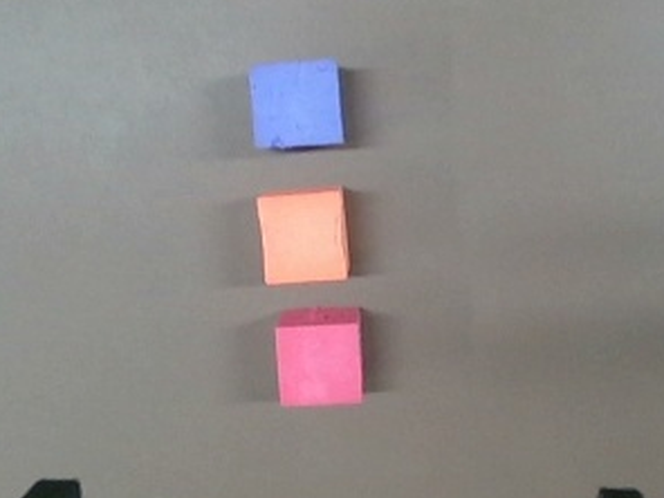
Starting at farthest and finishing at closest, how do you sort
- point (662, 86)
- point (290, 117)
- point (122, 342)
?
point (122, 342) → point (662, 86) → point (290, 117)

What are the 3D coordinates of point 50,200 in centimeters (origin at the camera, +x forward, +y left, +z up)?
(68.5, 21.5, 3.8)

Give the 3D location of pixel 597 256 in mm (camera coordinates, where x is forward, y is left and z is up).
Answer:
(672, -210, -6)

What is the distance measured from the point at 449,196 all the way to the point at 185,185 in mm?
205

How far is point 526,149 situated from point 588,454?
0.251 m

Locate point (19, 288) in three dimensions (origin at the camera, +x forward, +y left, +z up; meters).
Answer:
(0.695, 0.242, -0.030)

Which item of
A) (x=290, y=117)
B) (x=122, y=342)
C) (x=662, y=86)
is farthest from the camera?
(x=122, y=342)

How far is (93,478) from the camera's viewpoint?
0.714m

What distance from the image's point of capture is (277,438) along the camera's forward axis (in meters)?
0.703

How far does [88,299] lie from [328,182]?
208 millimetres

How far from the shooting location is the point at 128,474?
0.712 meters

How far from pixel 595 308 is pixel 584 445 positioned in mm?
112

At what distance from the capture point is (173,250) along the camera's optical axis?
68.6cm

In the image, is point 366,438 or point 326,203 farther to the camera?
point 366,438

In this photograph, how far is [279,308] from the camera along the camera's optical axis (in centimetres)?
68.9

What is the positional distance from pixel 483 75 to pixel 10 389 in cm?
44.4

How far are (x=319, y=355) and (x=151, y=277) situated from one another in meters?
0.153

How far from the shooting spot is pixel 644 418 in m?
0.687

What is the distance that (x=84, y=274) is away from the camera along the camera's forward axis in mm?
692

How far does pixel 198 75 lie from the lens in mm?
667

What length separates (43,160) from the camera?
0.681 metres

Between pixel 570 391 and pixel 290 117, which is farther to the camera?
pixel 570 391
